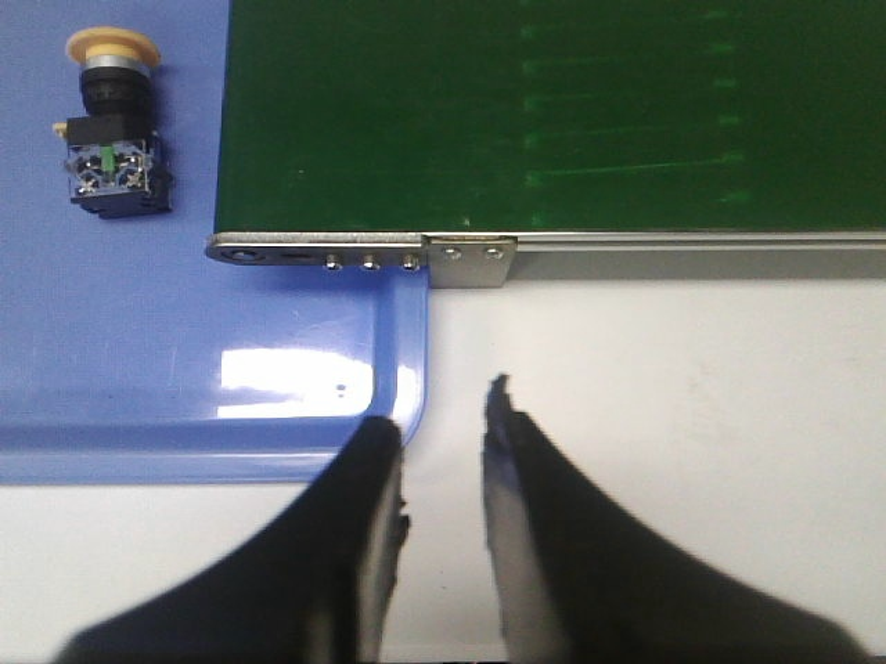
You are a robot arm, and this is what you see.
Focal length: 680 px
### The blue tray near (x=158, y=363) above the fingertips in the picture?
yes

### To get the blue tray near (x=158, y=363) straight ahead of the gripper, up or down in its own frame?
down

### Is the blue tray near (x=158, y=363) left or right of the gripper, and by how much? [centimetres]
left by 12 centimetres

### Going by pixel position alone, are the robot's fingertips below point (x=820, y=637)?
no

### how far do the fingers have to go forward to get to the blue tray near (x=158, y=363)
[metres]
approx. 0.18 metres

